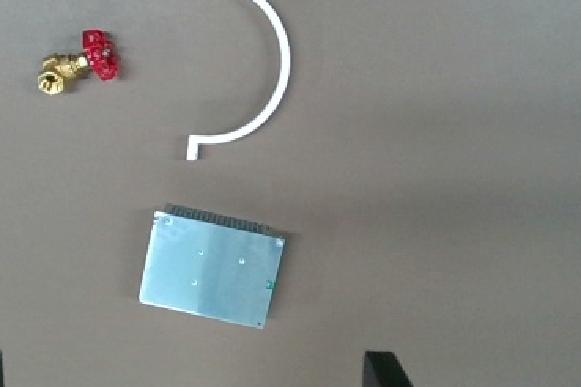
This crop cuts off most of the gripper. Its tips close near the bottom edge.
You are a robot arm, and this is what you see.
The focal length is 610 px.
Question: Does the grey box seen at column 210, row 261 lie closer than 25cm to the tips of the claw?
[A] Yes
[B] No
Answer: B

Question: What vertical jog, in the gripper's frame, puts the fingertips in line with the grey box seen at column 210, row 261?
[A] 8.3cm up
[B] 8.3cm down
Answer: B

